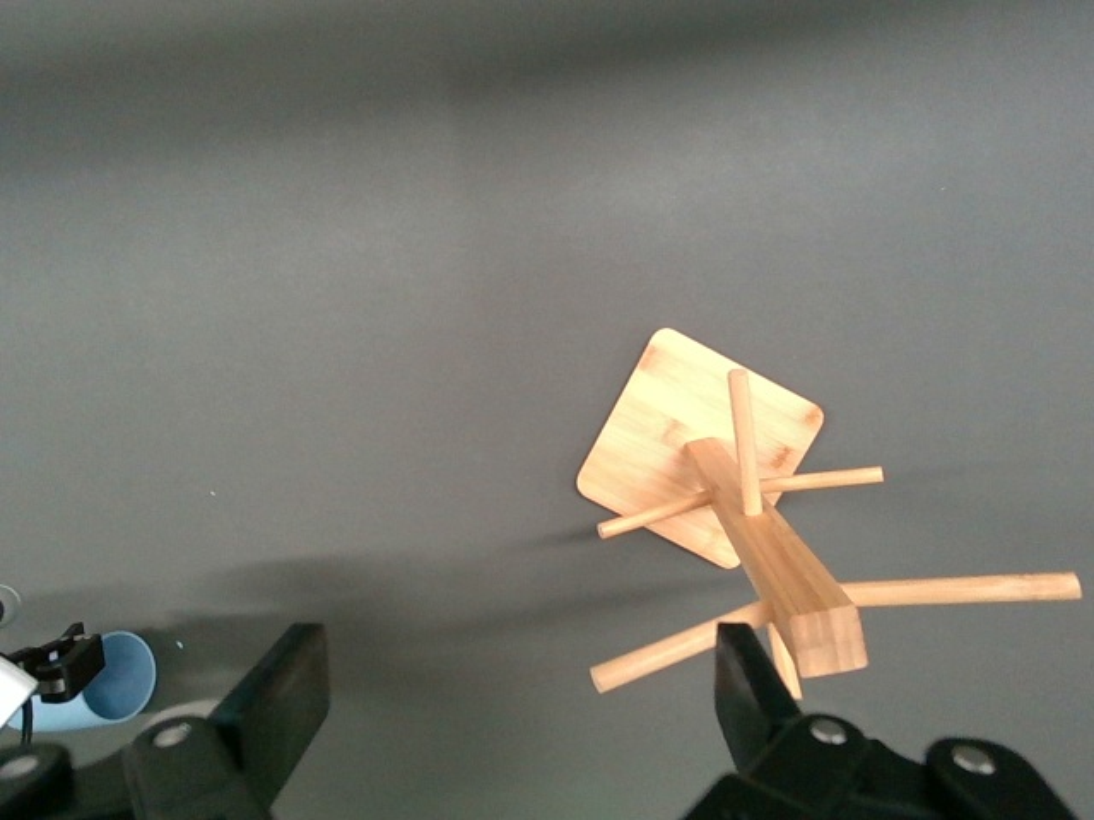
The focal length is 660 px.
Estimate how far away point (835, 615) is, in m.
0.237
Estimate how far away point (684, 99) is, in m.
0.535
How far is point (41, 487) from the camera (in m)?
0.619
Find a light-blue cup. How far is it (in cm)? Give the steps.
Pixel: (115, 696)
Opposite edges: (58, 730), (150, 647)
Size in pixels = √((150 - 58)² + (730 - 647)²) = 124 px
Physical size ≈ 11.7 cm
Depth = focal length · physical size / size in pixels = 660 · 11.7 / 124 = 62.3 cm
